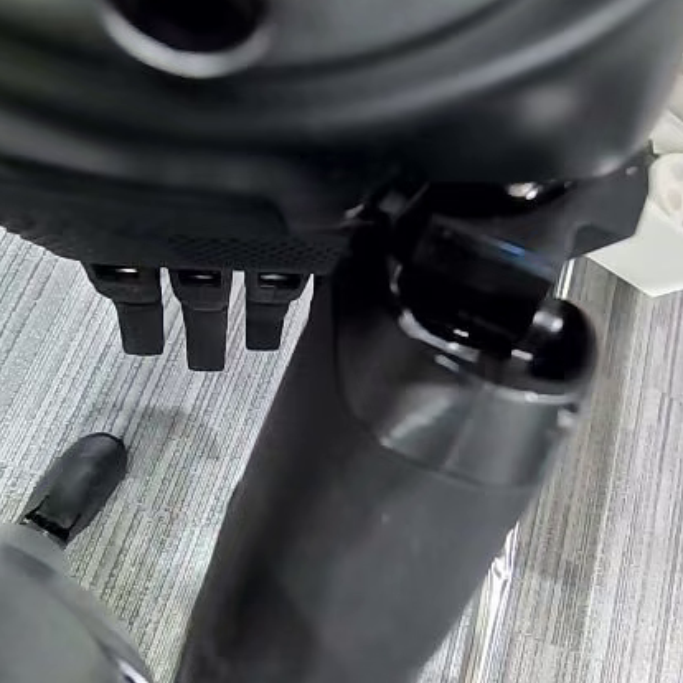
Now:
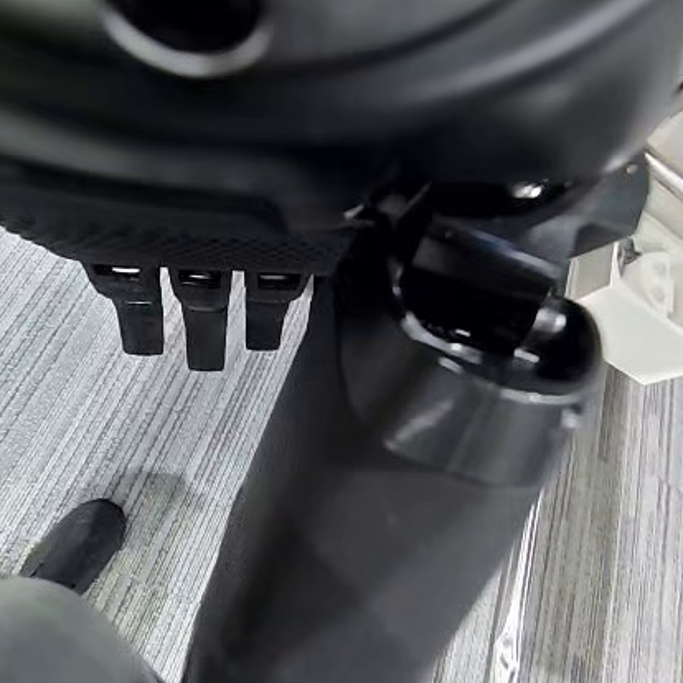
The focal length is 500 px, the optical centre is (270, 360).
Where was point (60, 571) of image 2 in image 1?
[65, 502]
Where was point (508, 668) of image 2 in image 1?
[501, 578]
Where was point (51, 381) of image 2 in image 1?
[39, 317]
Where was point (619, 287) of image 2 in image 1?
hidden
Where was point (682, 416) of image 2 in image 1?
out of view
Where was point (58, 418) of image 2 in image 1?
[50, 354]
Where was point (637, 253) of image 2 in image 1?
[657, 155]
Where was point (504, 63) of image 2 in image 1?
on the gripper
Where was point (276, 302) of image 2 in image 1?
on the gripper
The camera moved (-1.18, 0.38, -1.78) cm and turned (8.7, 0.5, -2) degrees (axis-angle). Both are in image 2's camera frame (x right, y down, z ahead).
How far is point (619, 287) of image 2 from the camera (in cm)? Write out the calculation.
In image 1: hidden, so can't triangulate
Estimated depth ≈ 77.0 cm
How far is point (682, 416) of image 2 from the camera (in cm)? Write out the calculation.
In image 1: out of view, so can't triangulate
Estimated depth ≈ 95.0 cm
